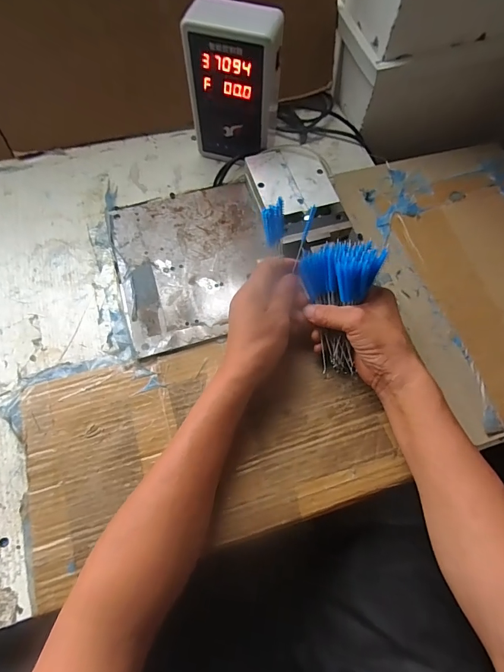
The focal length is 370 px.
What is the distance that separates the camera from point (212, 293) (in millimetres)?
469

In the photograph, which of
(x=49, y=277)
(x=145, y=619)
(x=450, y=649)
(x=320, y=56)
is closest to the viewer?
(x=145, y=619)

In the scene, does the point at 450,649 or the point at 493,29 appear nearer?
the point at 450,649

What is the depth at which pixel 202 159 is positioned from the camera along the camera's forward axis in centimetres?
57.9

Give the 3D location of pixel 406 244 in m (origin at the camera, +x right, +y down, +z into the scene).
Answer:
(0.213, -0.125, 0.512)

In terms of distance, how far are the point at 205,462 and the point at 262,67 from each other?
0.443 meters

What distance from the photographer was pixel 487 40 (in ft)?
1.745

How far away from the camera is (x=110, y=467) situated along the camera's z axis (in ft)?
1.288

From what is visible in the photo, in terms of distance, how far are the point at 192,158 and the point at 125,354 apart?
333 mm

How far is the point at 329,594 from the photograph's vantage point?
0.444 m

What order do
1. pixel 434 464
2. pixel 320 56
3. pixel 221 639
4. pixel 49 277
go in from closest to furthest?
pixel 434 464
pixel 221 639
pixel 49 277
pixel 320 56

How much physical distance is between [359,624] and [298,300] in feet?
1.212

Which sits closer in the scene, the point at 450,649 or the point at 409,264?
the point at 450,649

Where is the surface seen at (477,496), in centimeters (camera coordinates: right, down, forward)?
(18.8, 13.4, 31.1)

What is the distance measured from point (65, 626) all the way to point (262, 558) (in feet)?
0.853

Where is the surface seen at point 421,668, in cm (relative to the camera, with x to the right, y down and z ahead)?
(17.1, 33.4, 37.5)

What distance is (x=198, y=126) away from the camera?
0.536 metres

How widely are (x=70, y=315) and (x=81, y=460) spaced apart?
179 millimetres

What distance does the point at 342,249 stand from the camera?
0.377 metres

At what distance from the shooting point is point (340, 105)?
635 millimetres

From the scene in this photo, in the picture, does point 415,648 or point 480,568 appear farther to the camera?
point 415,648

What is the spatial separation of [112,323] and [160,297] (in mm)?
67

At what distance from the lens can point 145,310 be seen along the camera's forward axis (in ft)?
1.501
